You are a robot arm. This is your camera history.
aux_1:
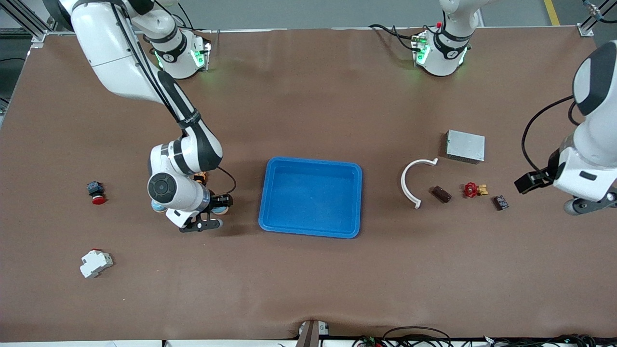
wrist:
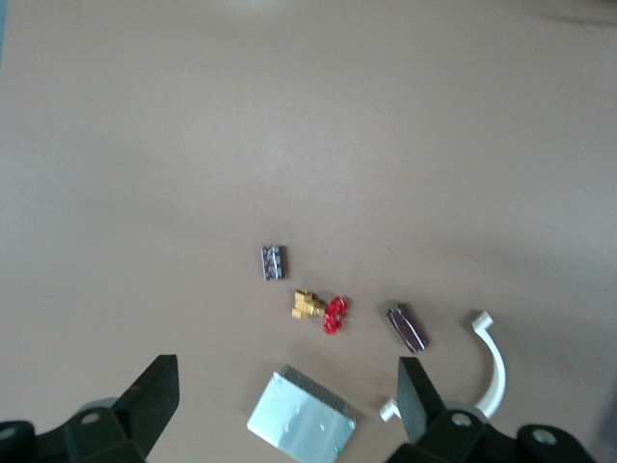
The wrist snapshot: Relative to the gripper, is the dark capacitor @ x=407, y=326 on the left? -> no
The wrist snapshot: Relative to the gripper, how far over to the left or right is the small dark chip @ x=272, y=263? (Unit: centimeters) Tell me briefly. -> Maybe 4.4 cm left.
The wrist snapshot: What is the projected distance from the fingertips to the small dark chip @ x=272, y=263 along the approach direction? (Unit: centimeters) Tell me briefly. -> About 35.1 cm, forward only.
